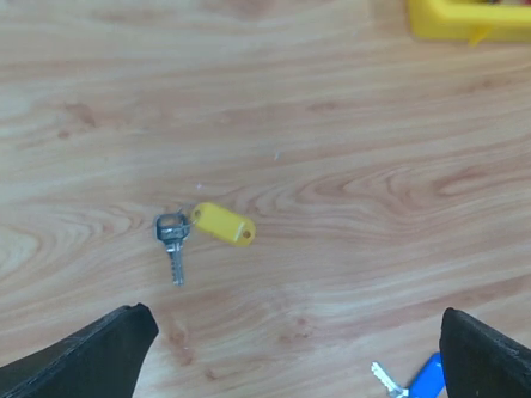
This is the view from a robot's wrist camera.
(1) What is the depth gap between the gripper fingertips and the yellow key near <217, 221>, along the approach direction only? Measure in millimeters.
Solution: Roughly 179 mm
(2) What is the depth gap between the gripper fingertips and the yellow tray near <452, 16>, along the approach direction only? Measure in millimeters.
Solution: Roughly 296 mm
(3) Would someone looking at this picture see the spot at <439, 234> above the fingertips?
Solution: Yes
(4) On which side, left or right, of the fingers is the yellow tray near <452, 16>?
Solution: Right
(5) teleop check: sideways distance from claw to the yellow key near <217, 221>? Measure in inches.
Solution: Left 2.2 in
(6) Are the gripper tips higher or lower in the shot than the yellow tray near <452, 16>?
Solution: Lower
